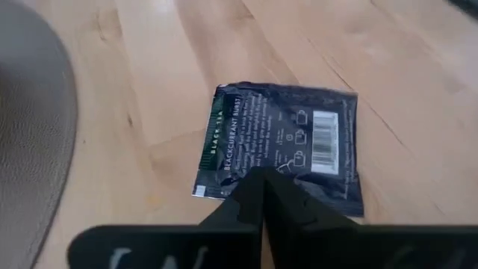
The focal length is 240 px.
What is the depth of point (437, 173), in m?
0.115
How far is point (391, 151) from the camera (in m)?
0.121
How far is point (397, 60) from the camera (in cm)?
15.5
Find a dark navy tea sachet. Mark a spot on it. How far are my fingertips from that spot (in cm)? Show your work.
Where the fingertips would meet: at (263, 179), depth ≈ 11.0 cm
Dark navy tea sachet: at (280, 142), depth ≈ 11.8 cm
Ahead = object depth - fingertip depth = 11.8 - 11.0 = 0.8 cm
Right of the fingertips ≈ 0.9 cm
Down from the fingertips ≈ -1.6 cm
Straight-line distance = √(ahead² + right² + down²) = √(0.8² + 0.9² + (-1.6)²) = 2.0 cm
